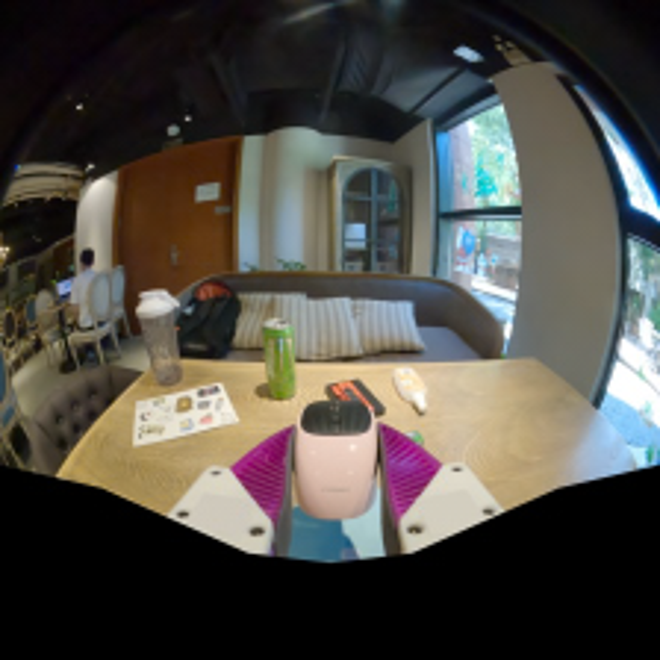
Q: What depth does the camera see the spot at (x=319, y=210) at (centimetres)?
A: Approx. 266 cm
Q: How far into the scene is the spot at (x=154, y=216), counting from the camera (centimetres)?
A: Approx. 240 cm
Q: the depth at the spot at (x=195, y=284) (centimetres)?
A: Approx. 149 cm
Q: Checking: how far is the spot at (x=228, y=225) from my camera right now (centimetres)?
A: Approx. 265 cm
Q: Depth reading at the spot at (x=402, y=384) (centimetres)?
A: Approx. 51 cm
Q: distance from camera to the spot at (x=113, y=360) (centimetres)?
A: Approx. 201 cm
